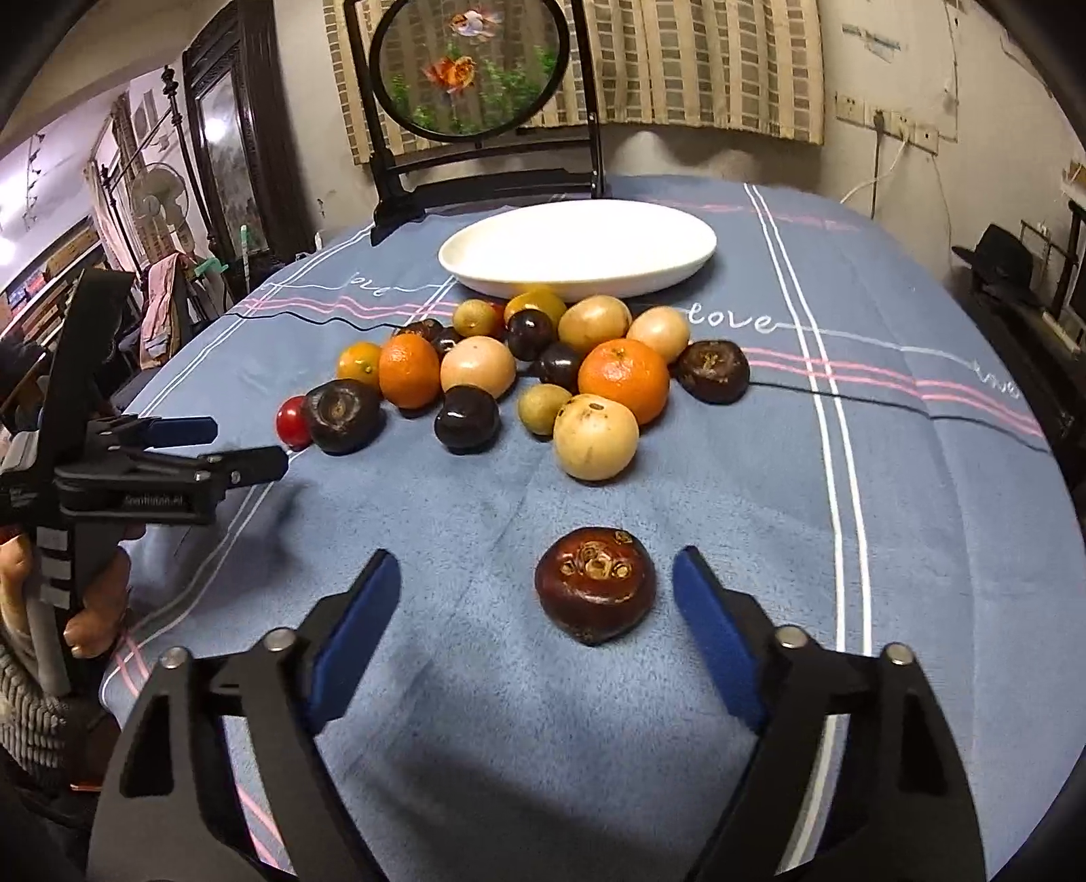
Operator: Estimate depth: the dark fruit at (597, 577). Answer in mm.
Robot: 133 mm
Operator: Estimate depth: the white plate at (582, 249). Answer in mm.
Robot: 391 mm
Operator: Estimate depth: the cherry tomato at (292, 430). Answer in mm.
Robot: 229 mm
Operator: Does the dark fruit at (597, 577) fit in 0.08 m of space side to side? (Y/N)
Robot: Y
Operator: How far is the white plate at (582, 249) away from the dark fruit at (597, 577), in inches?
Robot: 13.9 in
